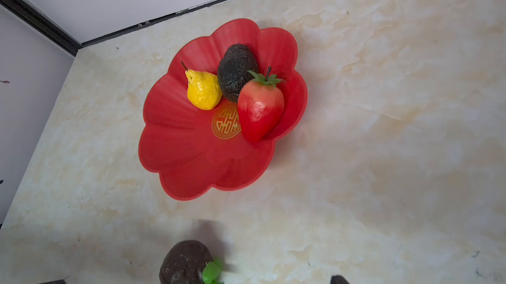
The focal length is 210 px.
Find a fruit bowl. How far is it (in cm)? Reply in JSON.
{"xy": [193, 147], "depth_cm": 33.5}
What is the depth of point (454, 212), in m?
0.199
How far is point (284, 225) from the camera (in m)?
0.252
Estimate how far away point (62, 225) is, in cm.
40.2
